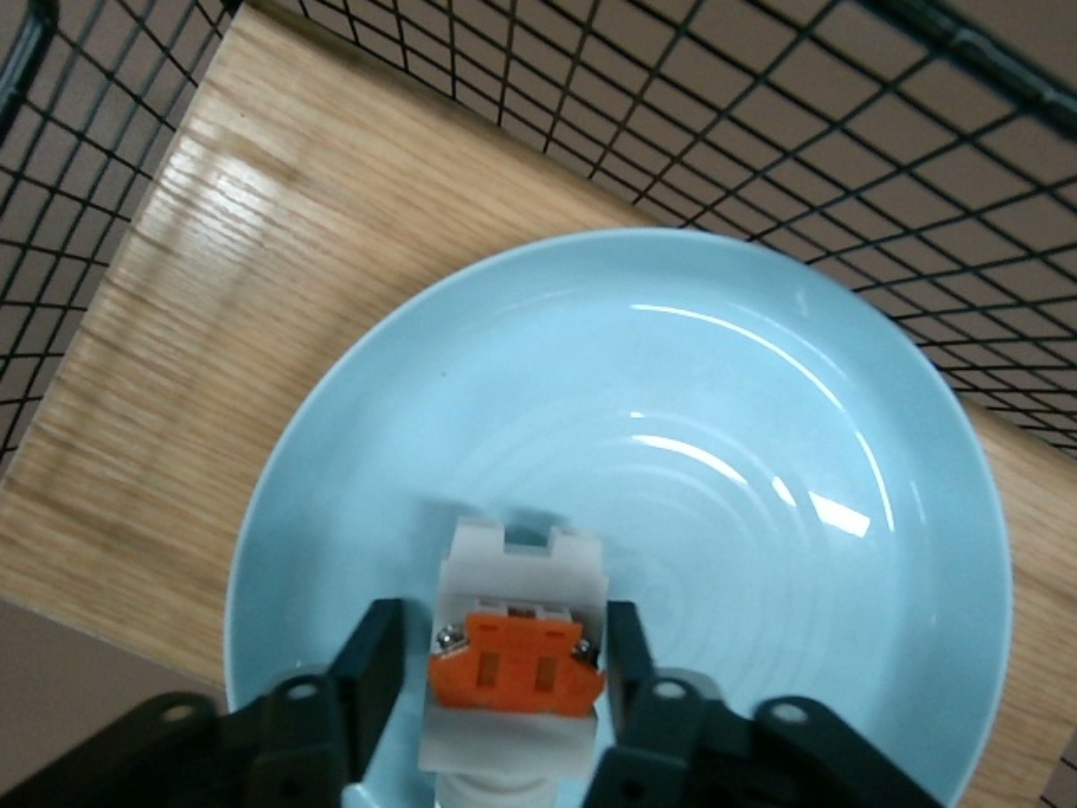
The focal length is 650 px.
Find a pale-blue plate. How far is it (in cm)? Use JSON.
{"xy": [791, 438], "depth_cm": 16.3}
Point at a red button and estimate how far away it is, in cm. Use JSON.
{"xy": [510, 660], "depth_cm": 13.4}
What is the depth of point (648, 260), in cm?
14.4
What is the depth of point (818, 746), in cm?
10.0
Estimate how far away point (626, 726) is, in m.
0.112
